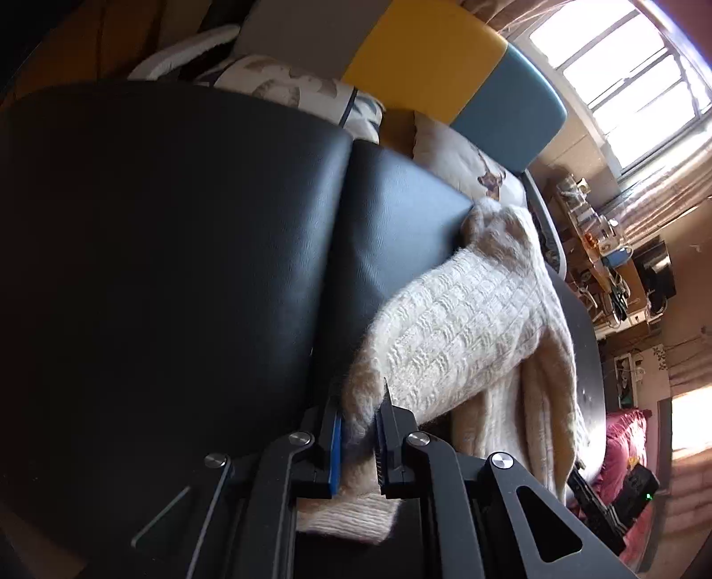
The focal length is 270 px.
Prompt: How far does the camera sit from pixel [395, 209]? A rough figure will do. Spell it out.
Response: thirty centimetres

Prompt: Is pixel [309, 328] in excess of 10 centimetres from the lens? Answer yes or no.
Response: yes

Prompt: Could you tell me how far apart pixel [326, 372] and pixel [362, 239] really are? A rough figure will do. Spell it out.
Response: fourteen centimetres

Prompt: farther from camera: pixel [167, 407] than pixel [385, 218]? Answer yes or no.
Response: no

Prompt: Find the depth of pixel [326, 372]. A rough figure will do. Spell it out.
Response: twenty-one centimetres

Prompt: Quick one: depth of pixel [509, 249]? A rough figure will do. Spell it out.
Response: thirty centimetres

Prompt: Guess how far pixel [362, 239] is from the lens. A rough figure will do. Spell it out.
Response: twenty-seven centimetres

